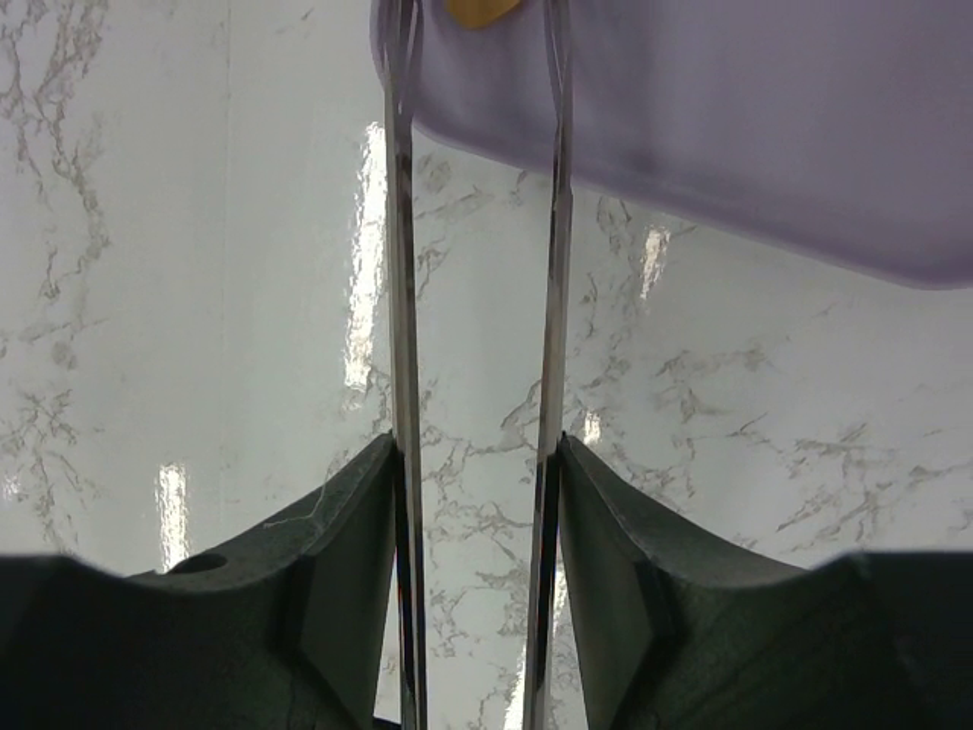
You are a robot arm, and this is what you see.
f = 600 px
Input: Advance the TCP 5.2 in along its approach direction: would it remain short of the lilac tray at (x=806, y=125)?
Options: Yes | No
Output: No
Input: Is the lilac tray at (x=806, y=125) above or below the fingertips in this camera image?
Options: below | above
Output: above
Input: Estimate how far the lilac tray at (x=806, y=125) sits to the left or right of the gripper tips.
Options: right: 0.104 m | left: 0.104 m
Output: right: 0.104 m
